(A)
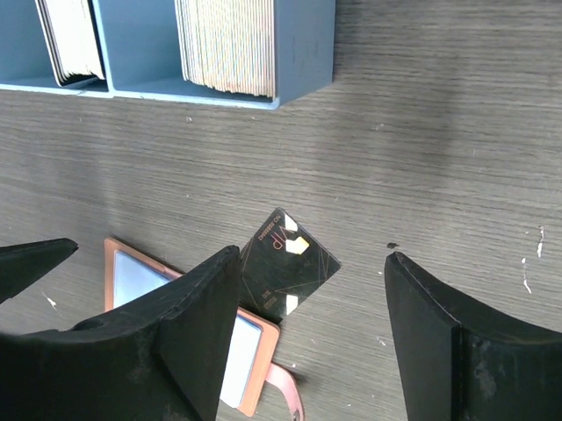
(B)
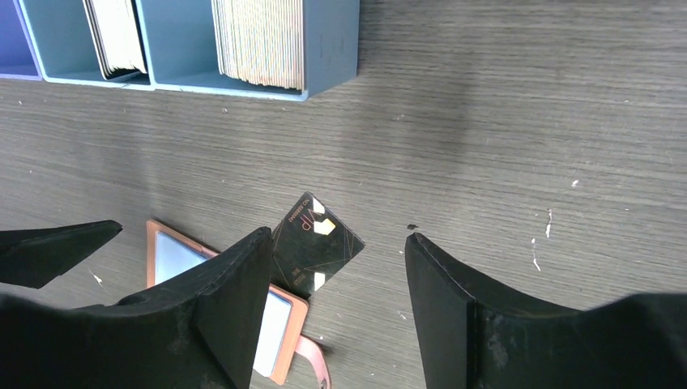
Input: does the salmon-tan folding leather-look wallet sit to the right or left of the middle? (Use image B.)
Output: Left
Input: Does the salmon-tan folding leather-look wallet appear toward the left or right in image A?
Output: Left
